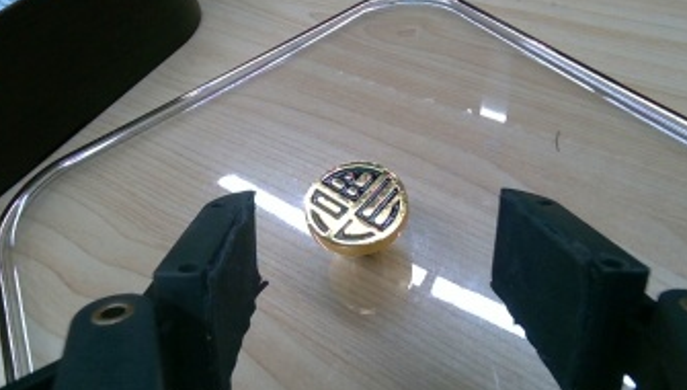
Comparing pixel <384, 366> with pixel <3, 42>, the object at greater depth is pixel <3, 42>.
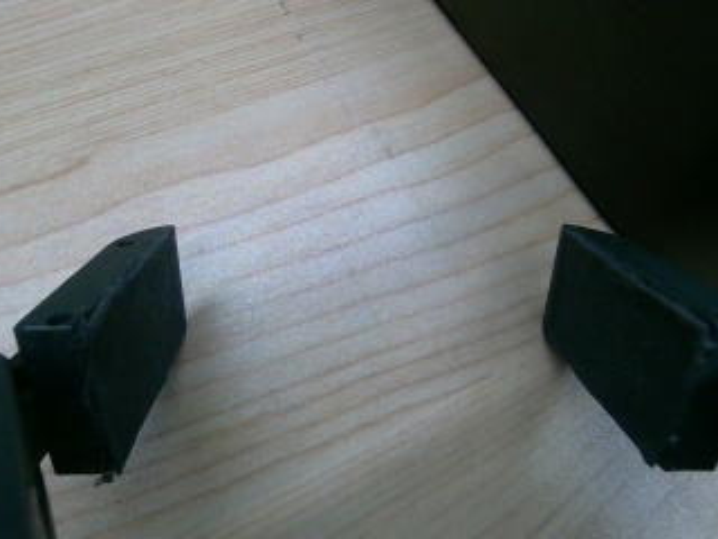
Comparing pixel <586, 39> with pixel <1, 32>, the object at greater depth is pixel <1, 32>.
